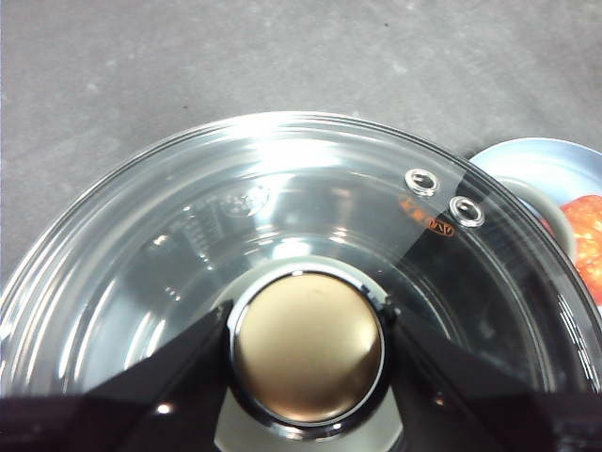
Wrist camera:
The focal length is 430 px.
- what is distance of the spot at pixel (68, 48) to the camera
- 415 mm.
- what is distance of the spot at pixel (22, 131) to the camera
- 374 mm.
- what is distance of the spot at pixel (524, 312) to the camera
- 158 mm.
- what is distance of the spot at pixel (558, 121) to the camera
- 410 mm.
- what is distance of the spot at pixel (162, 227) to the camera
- 166 mm.
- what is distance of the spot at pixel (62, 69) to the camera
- 404 mm.
